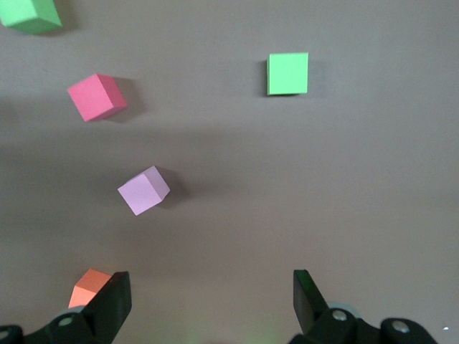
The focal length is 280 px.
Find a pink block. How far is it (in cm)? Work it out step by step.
Position in the image: (97, 98)
Edge pixels: (77, 108), (117, 86)
Span in the image = √((117 − 77)² + (108 − 86)²) = 46 px
Actual span ≈ 8.0 cm
Depth = focal length × actual span / span in the image = 280 × 8.0 / 46 = 48.7 cm
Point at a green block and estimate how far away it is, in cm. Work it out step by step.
Position in the image: (287, 68)
Edge pixels: (287, 53), (288, 93)
Span in the image = √((288 − 287)² + (93 − 53)²) = 40 px
Actual span ≈ 6.1 cm
Depth = focal length × actual span / span in the image = 280 × 6.1 / 40 = 42.7 cm
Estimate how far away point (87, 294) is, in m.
0.56
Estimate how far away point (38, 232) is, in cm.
60.5
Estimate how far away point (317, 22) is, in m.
0.47
